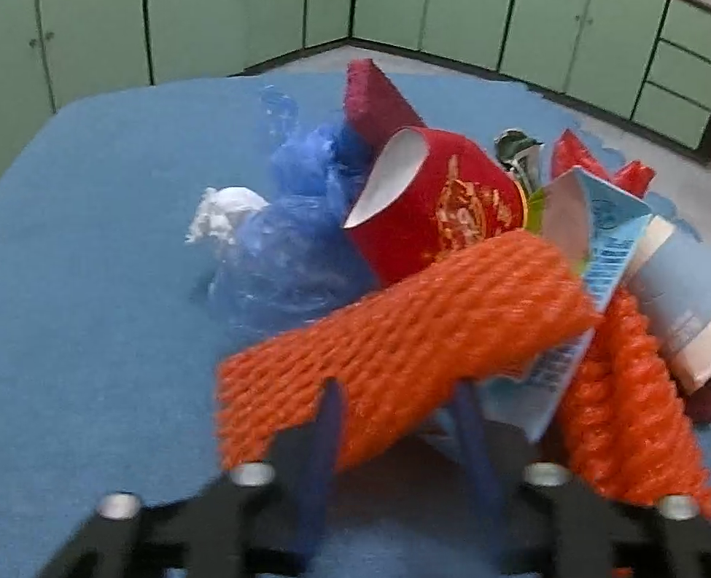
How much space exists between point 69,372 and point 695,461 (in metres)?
0.25

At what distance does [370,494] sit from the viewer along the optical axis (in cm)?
15.1

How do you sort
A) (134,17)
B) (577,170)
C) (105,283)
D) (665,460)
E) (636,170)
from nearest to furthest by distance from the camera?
(665,460)
(577,170)
(636,170)
(105,283)
(134,17)

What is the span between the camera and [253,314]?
0.20m

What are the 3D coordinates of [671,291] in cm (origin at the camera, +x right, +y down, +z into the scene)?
(14.0, 0.2, 16.4)

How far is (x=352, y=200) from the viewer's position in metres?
0.17

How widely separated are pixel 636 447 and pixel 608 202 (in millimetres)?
87

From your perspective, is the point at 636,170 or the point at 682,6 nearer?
the point at 636,170

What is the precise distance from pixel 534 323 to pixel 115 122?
1.402 ft

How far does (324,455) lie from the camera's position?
9.0cm

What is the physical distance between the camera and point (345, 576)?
0.13 metres

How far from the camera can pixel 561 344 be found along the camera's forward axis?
13.0cm

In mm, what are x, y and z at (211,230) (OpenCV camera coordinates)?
(-67, -27, 199)

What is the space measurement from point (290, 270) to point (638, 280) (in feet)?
0.52

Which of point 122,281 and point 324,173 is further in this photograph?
point 122,281

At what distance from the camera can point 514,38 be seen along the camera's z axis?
1.89m

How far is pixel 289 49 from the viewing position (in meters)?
2.05

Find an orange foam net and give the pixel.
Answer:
(396, 337)
